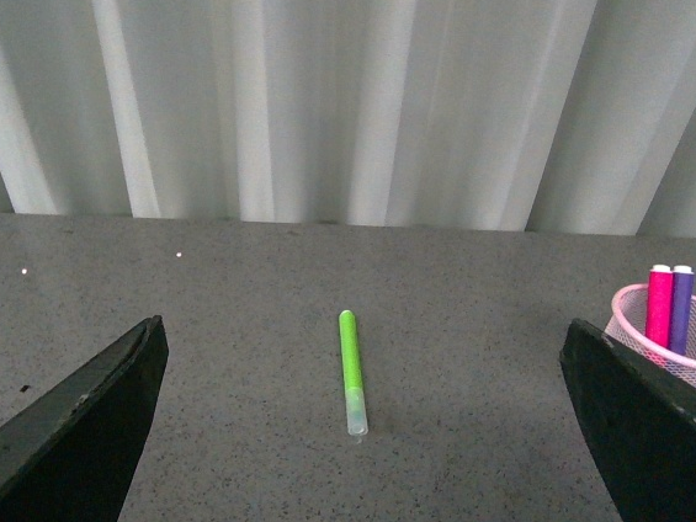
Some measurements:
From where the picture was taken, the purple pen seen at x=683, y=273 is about 38.9 cm away.
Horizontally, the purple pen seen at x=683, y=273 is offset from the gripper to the right.
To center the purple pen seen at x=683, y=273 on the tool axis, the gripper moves 28.6 cm to the right and 15.2 cm down.
